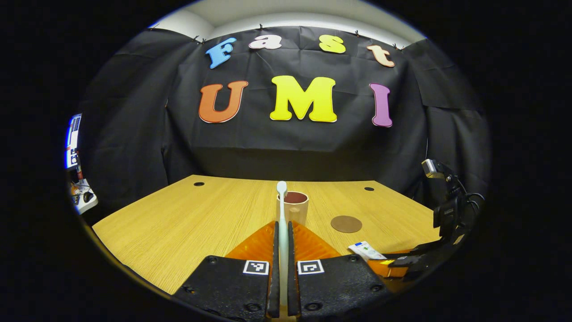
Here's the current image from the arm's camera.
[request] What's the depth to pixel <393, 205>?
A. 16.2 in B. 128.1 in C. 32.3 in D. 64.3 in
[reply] A
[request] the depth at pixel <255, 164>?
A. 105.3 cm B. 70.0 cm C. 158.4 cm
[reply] B
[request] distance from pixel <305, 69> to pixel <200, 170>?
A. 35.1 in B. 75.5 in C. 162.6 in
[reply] A
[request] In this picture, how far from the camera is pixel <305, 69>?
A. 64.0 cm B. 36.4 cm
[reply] A
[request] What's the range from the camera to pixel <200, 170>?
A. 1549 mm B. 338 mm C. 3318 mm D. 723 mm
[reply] D
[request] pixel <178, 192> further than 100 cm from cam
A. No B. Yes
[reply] A
